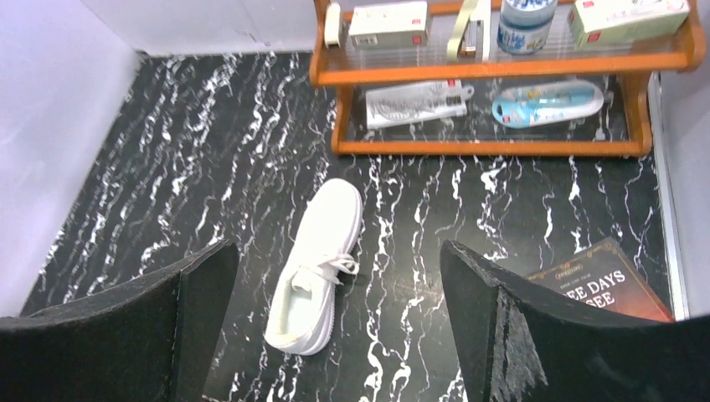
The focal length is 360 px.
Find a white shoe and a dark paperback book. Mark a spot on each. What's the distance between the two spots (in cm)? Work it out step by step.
White shoe: pixel (299, 324), depth ≈ 49.9 cm
Dark paperback book: pixel (598, 280), depth ≈ 49.1 cm
Difference across the image ≈ 41.3 cm
Depth difference = 49.9 - 49.1 = 0.8 cm
Straight-line distance = √(difference across the image² + depth difference²) = √(41.3² + 0.8²) = 41.3 cm
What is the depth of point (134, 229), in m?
0.729
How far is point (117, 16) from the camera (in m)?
0.852
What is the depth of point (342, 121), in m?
0.673
